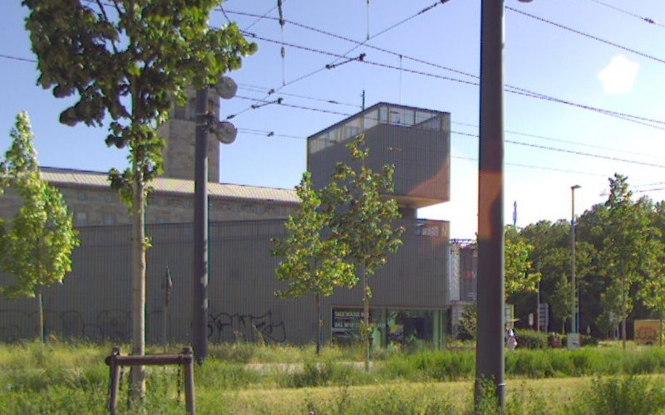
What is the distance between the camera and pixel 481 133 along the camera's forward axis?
420 inches

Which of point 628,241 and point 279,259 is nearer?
point 628,241

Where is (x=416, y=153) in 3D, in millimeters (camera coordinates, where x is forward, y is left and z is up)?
(46837, -4662, 2853)

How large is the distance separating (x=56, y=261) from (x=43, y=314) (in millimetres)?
7071

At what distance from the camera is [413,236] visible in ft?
151

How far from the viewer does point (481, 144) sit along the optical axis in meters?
10.6

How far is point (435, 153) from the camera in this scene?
47.4 metres

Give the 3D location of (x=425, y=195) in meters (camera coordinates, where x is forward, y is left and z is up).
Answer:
(48.34, -5.38, 0.62)

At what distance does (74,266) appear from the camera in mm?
37506

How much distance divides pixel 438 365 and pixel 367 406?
10212 millimetres

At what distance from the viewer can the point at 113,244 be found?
38.5 meters

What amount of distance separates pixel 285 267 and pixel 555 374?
18238 millimetres

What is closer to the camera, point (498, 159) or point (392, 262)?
point (498, 159)

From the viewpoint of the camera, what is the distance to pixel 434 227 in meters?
46.7

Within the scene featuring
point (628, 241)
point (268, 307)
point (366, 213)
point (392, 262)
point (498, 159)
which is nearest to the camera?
point (498, 159)

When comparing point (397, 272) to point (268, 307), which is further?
point (397, 272)

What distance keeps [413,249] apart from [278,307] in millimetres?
8747

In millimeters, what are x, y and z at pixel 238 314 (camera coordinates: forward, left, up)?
(40948, 4796, -5162)

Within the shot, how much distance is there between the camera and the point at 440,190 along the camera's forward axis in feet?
155

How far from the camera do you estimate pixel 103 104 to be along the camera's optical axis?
6.71m

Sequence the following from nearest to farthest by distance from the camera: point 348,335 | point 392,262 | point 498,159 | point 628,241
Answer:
point 498,159 → point 628,241 → point 348,335 → point 392,262

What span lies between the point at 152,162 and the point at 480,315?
5.03 meters

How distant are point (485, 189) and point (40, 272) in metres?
30.5
